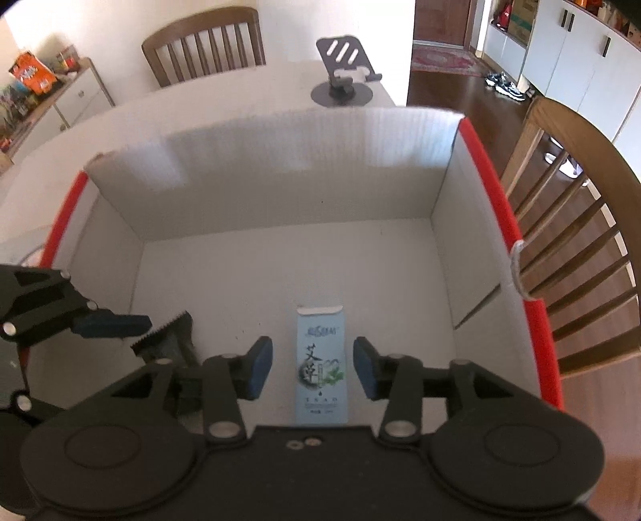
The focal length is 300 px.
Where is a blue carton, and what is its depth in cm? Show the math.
Pixel: (320, 368)
Opposite edges: (297, 365), (346, 365)
Size in the image = 346 − 297 = 49 px
Actual size ≈ 2.4 cm
Depth = focal length × actual size ÷ size in the image = 300 × 2.4 ÷ 49 = 14.7 cm
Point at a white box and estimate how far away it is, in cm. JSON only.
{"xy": [261, 176], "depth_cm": 19.7}
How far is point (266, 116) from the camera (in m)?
0.155
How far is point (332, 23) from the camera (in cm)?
80.3
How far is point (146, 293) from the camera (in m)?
0.236
